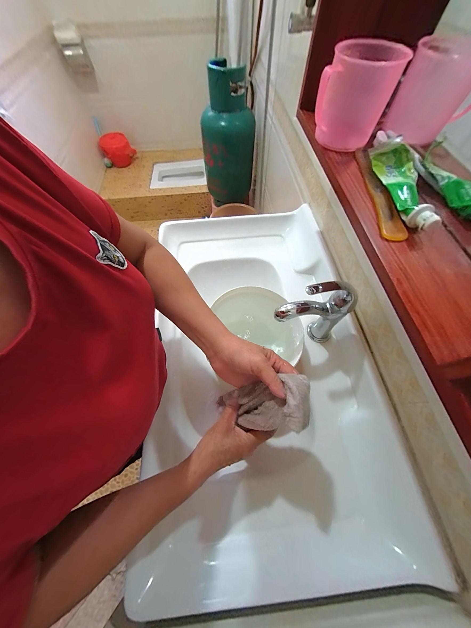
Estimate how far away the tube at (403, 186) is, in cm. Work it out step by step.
Edges: (379, 131), (422, 230)
Real size ≈ 13.5 cm
Apparent size = √((422 - 379)² + (230 - 131)²) = 108 px
Focal length ≈ 200 px
Distance = focal length · real size / apparent size = 200 · 13.5 / 108 = 25.0 cm
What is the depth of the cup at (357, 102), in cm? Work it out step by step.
Edges: (381, 39), (324, 147)
Real size ≈ 17.8 cm
Apparent size = √((381 - 324)² + (147 - 39)²) = 122 px
Distance = focal length · real size / apparent size = 200 · 17.8 / 122 = 29.2 cm
